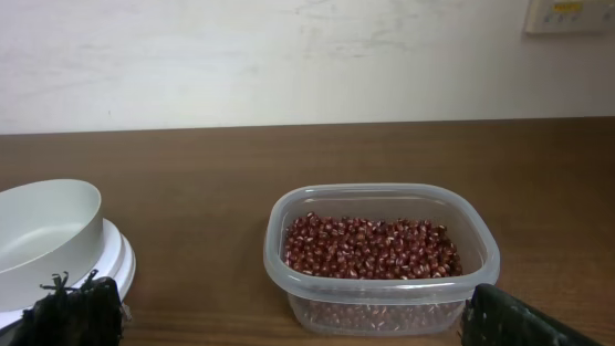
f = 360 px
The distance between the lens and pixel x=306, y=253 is 27.7 cm.
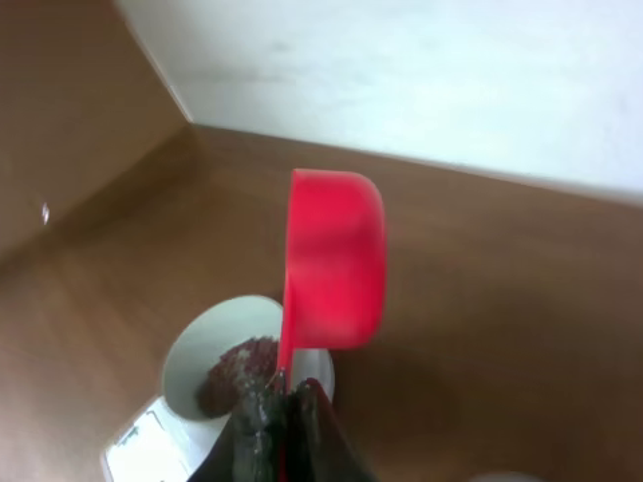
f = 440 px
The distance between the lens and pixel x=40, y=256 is 85.2 cm.
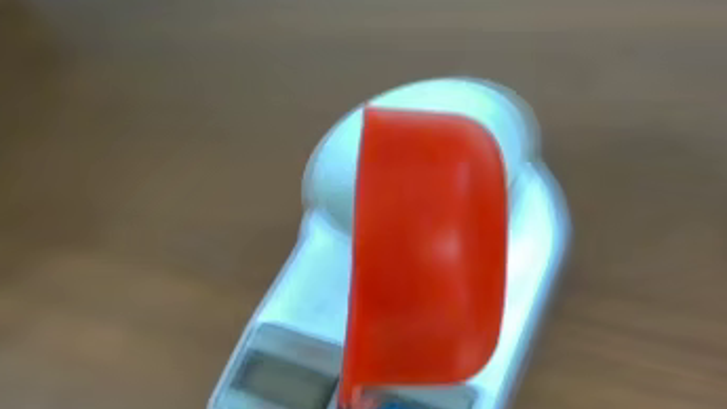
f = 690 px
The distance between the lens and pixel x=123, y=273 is 50.7 cm.
